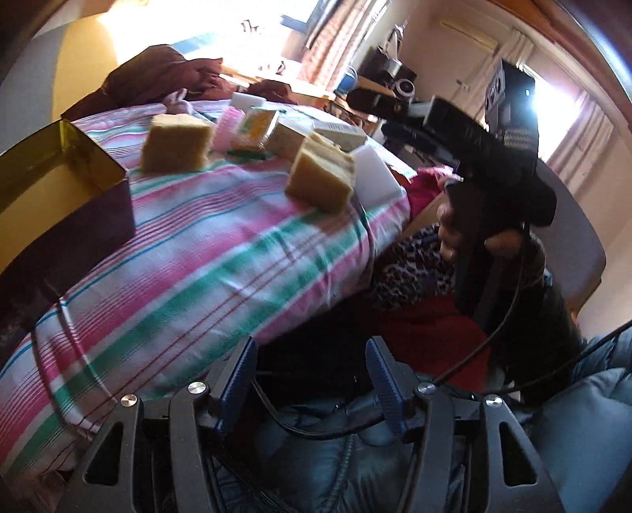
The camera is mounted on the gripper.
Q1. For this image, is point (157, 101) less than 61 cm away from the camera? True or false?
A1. True

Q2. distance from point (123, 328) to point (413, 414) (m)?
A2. 0.150

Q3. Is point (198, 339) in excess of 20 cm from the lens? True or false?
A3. False

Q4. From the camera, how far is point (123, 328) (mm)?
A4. 108

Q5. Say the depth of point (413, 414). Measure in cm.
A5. 6.5

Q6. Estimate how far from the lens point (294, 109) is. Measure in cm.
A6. 62.5

